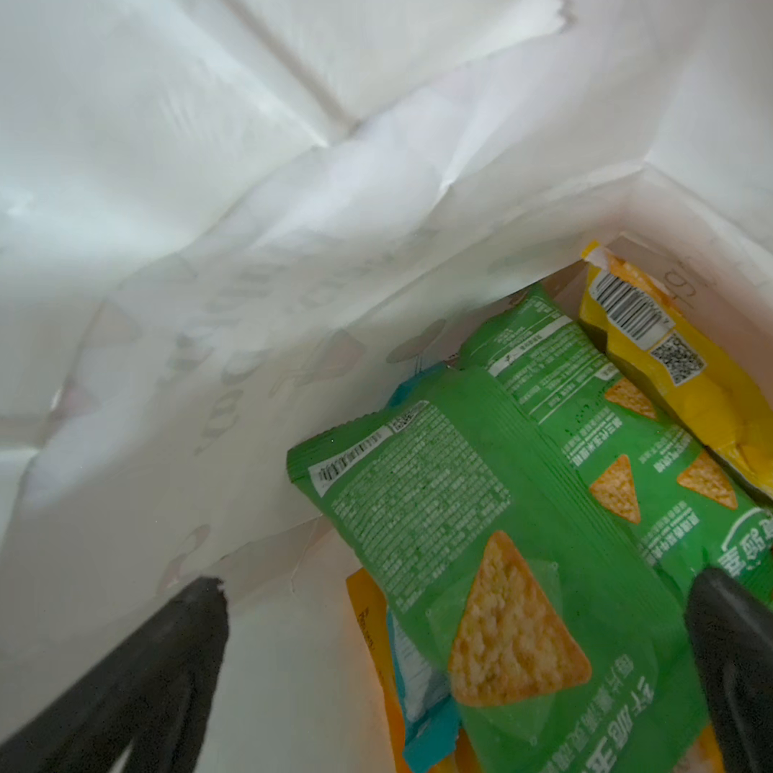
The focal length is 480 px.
[request] If I drag the yellow packet at x=726, y=412 straight away from the green packet at x=458, y=509, which way does it move in the image, left or right?
[reply] right
[request] Sweeping the yellow packet at x=726, y=412 closer to the green packet at x=458, y=509: fingers go on which side of the yellow packet at x=726, y=412, right or left, in the camera view?
[reply] right
